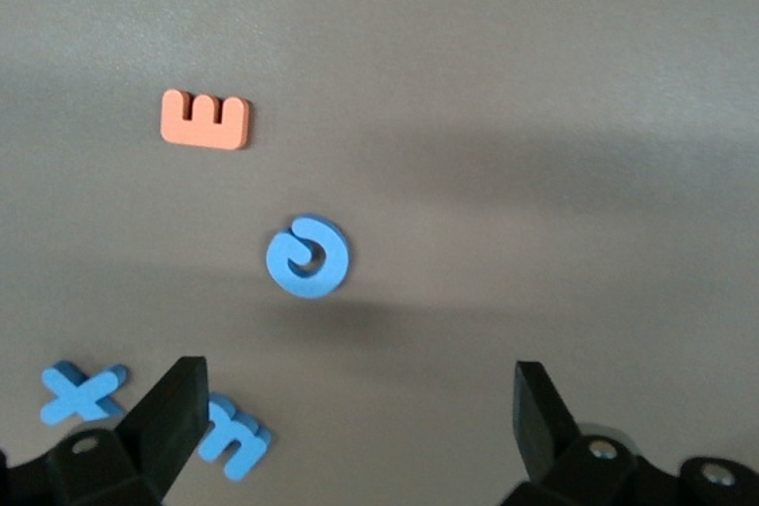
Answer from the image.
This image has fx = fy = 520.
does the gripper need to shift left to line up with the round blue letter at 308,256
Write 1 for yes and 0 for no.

1

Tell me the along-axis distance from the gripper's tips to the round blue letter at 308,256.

around 2 in

